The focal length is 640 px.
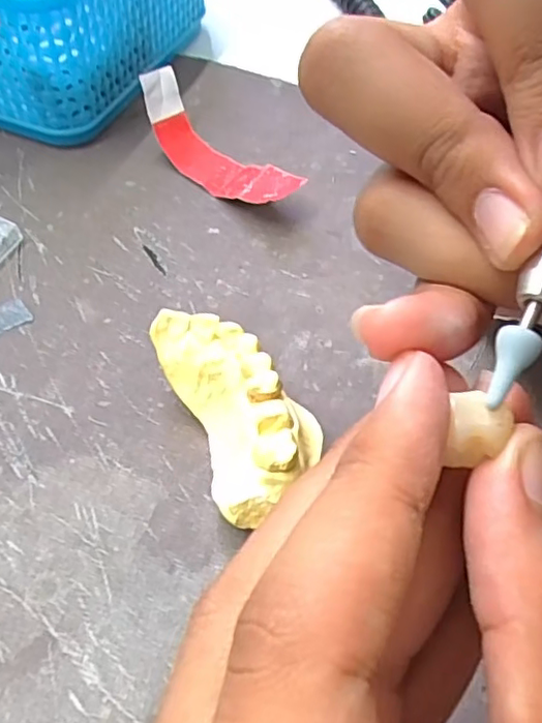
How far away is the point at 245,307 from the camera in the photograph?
22.7cm

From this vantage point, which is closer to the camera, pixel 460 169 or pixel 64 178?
pixel 460 169

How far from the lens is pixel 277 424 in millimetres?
177

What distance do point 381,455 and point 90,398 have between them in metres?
0.142

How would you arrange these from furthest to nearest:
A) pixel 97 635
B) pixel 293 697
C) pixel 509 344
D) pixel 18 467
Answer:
pixel 18 467
pixel 97 635
pixel 509 344
pixel 293 697

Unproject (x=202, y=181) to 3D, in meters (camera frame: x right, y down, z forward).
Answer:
(-0.028, -0.074, 0.259)

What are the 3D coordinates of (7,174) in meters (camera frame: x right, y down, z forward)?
(-0.106, -0.076, 0.257)

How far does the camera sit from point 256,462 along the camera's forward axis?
0.171 meters

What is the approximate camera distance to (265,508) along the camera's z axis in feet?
0.555

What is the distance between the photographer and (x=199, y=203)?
25.3 centimetres

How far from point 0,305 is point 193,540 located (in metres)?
0.106

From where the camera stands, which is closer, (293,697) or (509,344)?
(293,697)

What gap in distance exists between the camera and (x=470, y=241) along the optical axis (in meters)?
0.103

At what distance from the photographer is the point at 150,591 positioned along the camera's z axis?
0.571 ft

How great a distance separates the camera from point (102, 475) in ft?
0.626

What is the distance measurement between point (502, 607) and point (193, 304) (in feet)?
0.539

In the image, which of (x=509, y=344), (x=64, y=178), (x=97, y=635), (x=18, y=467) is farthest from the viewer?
(x=64, y=178)

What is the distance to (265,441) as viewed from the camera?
174 millimetres

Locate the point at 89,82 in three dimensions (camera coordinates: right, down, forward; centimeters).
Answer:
(-7.3, -11.2, 25.2)

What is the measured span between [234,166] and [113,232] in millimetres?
59

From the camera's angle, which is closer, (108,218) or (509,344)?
(509,344)
